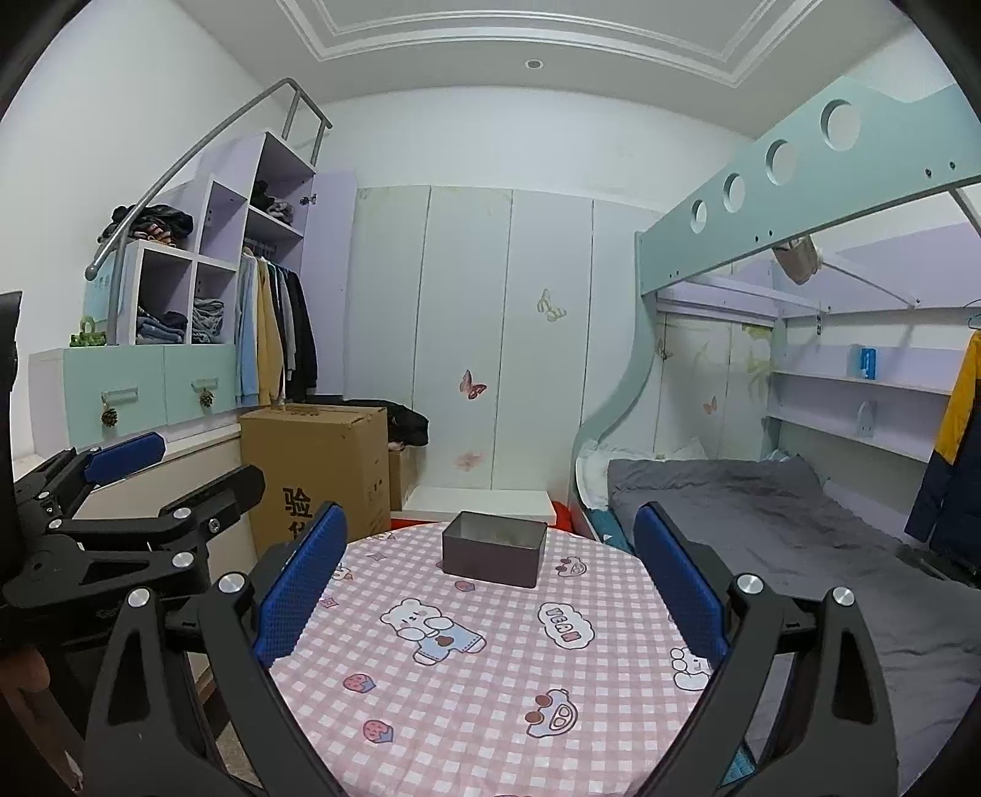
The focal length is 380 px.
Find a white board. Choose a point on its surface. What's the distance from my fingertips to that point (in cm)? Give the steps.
Where the fingertips would meet: at (492, 504), depth ≈ 12.9 cm
White board: at (543, 355), depth ≈ 172.2 cm
Ahead = object depth - fingertip depth = 172.2 - 12.9 = 159.3 cm
Right of the fingertips ≈ 24.9 cm
Down from the fingertips ≈ -23.7 cm
Total distance = sqrt(ahead^2 + right^2 + down^2) = sqrt(159.3^2 + 24.9^2 + (-23.7)^2) = 163.0 cm
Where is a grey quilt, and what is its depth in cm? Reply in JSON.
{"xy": [767, 518], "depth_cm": 102.2}
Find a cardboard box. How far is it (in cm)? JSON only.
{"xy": [403, 463], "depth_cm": 149.8}
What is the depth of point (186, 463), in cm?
81.5
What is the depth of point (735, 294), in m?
1.61
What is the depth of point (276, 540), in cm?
109.2
